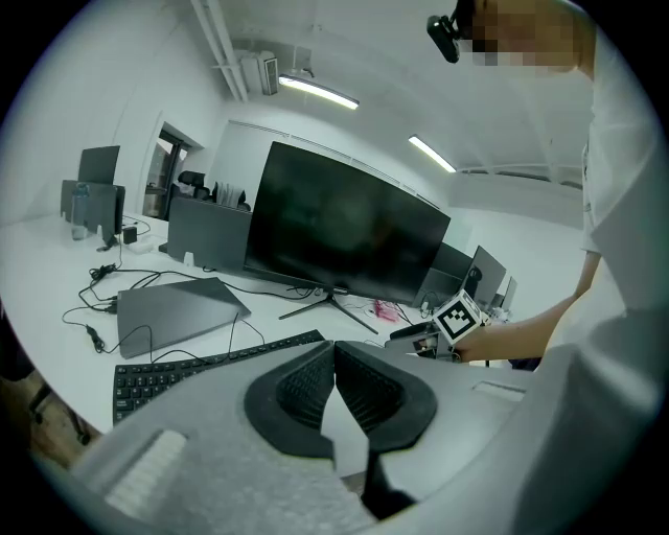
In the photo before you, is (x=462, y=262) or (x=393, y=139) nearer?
(x=462, y=262)

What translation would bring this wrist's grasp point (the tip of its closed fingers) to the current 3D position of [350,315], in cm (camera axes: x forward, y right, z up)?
(45.0, 5.2, -13.0)

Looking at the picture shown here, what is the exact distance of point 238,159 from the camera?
7.345 feet

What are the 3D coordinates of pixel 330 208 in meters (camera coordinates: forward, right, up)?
(0.413, -0.009, 0.154)

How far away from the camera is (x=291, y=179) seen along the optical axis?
0.371 metres

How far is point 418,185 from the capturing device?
3298 millimetres

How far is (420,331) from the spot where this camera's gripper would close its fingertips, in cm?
28.5

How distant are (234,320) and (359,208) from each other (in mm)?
450

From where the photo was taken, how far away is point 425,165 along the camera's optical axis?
313.4 cm

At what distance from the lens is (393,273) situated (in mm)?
518

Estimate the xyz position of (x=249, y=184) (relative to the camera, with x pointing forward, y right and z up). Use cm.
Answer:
(244.7, -152.0, 144.6)

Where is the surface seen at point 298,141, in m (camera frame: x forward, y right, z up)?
(2.415, -0.654, 2.261)

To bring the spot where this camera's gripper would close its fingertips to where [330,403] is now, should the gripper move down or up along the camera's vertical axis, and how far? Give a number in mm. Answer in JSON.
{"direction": "down", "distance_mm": 213}

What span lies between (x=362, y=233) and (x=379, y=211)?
83mm

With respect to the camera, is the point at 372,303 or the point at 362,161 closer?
the point at 372,303

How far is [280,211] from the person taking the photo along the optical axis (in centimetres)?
39.5

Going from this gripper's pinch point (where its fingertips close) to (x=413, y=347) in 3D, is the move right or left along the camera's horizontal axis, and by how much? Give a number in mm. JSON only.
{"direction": "right", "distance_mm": 152}

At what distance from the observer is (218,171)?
87.04 inches

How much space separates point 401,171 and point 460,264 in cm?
285.5

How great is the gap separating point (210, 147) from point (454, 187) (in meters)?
5.794

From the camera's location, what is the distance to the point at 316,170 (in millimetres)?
373

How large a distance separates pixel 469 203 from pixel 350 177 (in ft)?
14.855

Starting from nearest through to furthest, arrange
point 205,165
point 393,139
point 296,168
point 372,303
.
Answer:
point 296,168
point 372,303
point 205,165
point 393,139

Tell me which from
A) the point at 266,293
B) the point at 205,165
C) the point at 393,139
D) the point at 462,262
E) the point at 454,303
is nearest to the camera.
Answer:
the point at 454,303

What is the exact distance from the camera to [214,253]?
1.708 feet

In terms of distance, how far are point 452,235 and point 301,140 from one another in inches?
159.64

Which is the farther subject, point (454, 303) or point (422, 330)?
point (422, 330)
